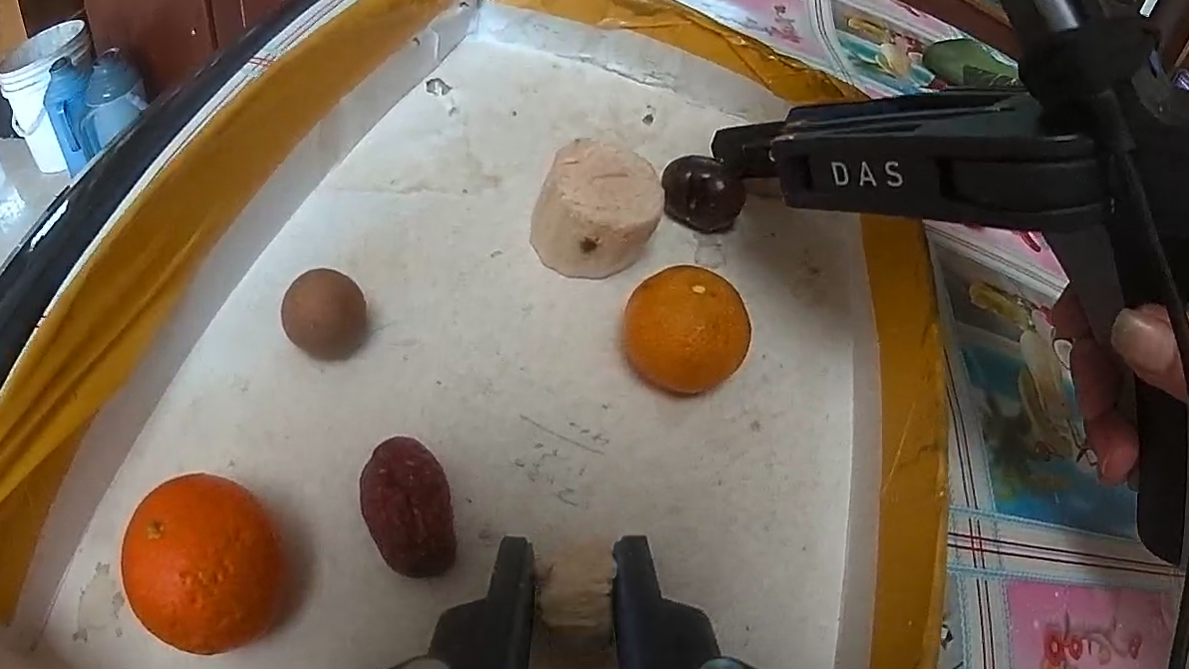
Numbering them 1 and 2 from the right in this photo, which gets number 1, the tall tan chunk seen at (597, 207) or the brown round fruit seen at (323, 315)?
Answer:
the tall tan chunk
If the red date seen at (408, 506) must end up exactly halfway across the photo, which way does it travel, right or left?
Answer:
right
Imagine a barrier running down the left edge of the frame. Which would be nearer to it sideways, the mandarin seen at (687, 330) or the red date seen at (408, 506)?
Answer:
the red date
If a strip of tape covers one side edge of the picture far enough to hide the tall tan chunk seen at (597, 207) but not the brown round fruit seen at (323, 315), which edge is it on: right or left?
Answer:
right
